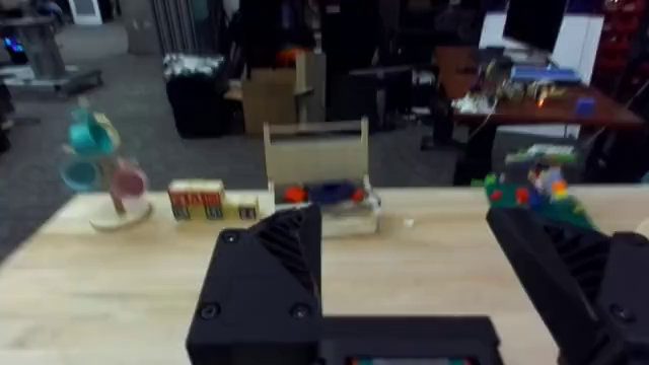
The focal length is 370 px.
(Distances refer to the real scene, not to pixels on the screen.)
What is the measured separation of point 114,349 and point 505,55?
2552mm

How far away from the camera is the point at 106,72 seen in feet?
18.491

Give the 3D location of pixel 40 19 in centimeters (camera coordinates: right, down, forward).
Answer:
(-323.5, -191.3, 424.3)

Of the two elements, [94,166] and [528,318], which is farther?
[94,166]

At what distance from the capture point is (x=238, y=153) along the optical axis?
305.1 cm

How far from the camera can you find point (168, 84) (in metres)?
3.092

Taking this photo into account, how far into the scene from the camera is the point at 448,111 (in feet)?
4.956

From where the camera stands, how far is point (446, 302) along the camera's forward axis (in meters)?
0.493

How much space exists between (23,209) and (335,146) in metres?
2.628

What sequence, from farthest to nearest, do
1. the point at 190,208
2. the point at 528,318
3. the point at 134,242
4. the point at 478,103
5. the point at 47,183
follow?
the point at 47,183, the point at 478,103, the point at 190,208, the point at 134,242, the point at 528,318

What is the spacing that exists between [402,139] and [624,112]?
6.136 ft

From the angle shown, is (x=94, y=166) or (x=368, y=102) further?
(x=368, y=102)

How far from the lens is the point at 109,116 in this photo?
394.4 cm

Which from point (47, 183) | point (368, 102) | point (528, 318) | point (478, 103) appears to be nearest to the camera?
point (528, 318)

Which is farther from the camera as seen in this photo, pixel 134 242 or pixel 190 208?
pixel 190 208

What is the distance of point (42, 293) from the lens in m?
0.520

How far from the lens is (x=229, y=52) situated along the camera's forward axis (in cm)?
379.0

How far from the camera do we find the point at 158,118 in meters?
3.854

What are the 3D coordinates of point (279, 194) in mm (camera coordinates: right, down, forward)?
(-76, 14, 664)

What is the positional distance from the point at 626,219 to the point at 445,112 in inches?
37.44

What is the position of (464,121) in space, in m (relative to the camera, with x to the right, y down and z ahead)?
(0.567, -0.257, 1.460)

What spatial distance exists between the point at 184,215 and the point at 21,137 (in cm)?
380.1

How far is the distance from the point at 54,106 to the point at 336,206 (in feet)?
15.812
